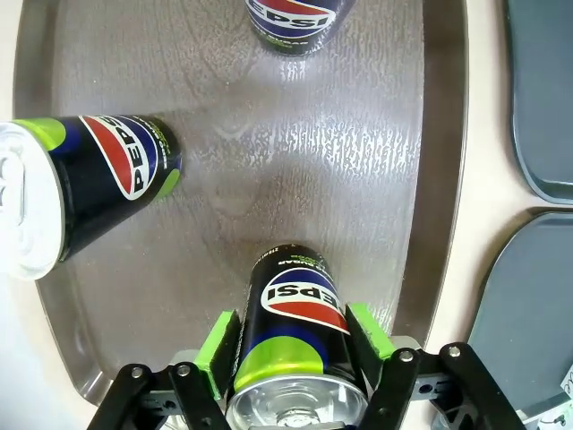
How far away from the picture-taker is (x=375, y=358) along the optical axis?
107 mm

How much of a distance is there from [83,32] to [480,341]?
390mm

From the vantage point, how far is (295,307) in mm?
134

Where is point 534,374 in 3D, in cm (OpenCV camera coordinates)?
(27.5, 17.3, 25.4)

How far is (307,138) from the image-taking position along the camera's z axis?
186 mm

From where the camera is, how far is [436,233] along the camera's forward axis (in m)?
0.189

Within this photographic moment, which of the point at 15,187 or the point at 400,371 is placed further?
the point at 400,371

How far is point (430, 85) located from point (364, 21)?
0.055 metres

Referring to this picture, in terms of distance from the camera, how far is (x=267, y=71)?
0.571 ft

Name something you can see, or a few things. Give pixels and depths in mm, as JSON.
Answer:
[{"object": "Pepsi can", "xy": [291, 309], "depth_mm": 133}]

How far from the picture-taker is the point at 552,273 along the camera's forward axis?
0.709ft

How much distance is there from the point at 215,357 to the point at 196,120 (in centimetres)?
13.4

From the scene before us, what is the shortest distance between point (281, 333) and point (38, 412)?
0.451 metres

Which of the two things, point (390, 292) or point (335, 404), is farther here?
point (390, 292)

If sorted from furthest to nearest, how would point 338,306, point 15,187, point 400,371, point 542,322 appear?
point 542,322, point 338,306, point 400,371, point 15,187

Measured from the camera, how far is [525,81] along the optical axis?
17.1 centimetres

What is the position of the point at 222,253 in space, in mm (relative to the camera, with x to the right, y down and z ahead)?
(-42, 23, 208)

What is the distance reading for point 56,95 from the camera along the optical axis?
0.573 feet
